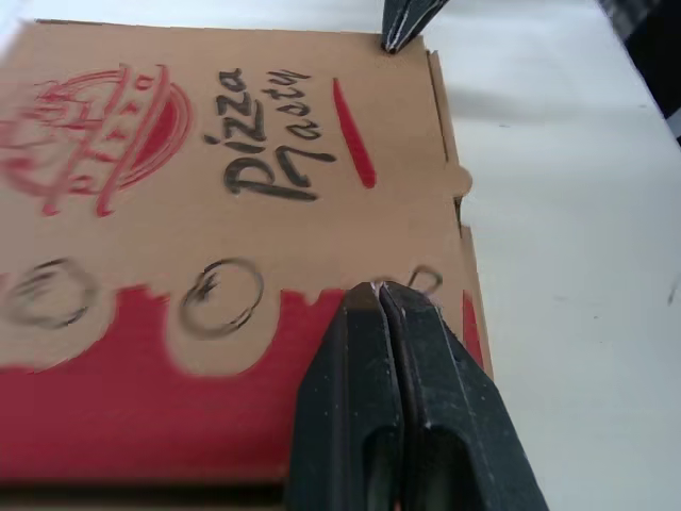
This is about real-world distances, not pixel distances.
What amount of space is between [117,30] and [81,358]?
0.504ft

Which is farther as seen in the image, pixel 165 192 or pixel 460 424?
pixel 165 192

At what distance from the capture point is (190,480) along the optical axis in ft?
0.290

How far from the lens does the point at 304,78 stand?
168 mm

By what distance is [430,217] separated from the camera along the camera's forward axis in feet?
0.423

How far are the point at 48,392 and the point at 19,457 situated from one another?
0.045ft

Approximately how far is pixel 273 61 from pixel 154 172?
0.072 metres

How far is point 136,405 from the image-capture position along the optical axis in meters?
0.096

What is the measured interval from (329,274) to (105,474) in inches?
2.69

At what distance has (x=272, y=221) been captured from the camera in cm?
12.6

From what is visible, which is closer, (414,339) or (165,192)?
(414,339)

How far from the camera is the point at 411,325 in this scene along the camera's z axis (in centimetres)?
7.2

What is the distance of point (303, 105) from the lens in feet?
0.518

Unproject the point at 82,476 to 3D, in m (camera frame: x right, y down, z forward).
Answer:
(-0.055, 0.047, 0.088)

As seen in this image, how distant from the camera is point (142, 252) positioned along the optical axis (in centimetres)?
12.0

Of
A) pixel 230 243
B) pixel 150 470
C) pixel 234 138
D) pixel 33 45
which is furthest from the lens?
pixel 33 45

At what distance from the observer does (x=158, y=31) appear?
184mm

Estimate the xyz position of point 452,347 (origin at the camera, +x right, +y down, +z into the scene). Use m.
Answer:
(0.018, 0.015, 0.069)

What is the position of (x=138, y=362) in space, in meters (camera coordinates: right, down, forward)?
(-0.050, 0.026, 0.102)

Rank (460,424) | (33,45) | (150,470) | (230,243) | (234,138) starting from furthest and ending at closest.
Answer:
(33,45), (234,138), (230,243), (150,470), (460,424)

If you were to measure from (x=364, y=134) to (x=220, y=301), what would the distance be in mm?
78

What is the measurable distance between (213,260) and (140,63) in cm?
10.7

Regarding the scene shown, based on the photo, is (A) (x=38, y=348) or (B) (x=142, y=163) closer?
(A) (x=38, y=348)
